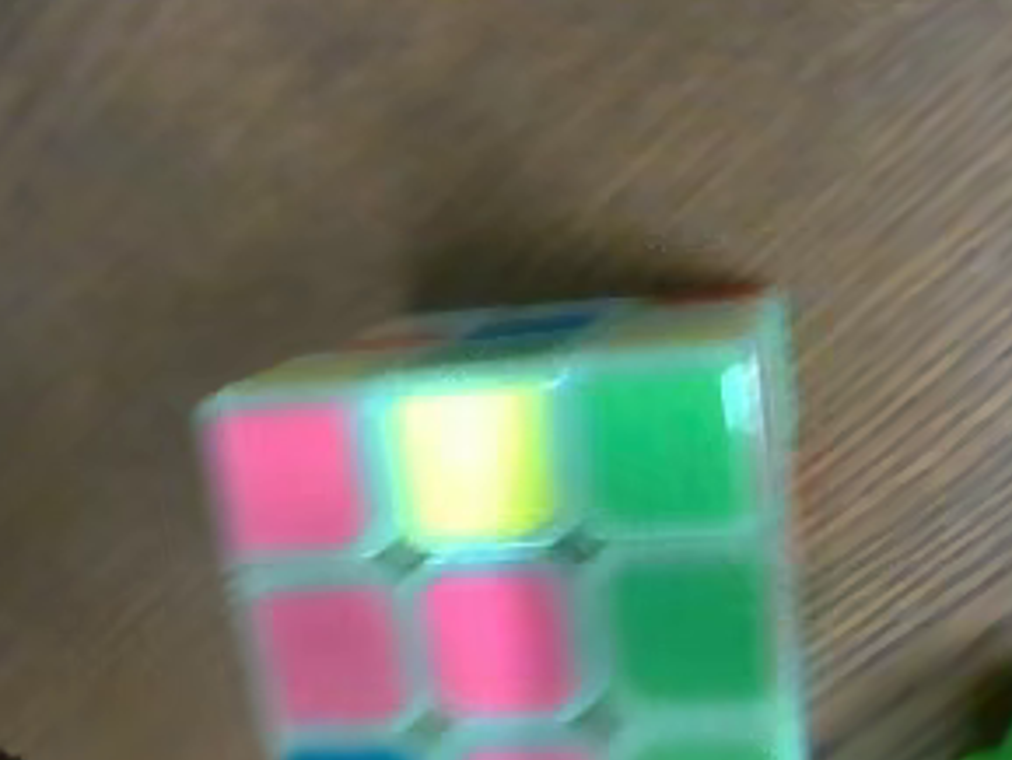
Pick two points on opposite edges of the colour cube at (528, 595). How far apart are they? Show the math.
Physical span ≈ 5.8 cm
Edges: (238, 605), (788, 587)
Span in pixels = √((788 - 238)² + (605 - 587)²) = 550 px
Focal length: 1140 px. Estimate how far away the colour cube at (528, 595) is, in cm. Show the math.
Depth = focal length · physical span / span in pixels = 1140 · 5.8 / 550 = 12.0 cm
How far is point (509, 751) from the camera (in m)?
0.12
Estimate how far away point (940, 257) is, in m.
0.15
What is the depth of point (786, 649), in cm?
11.3
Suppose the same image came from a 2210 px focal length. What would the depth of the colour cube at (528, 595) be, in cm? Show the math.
Depth = focal length · physical span / span in pixels = 2210 · 5.8 / 550 = 23.3 cm
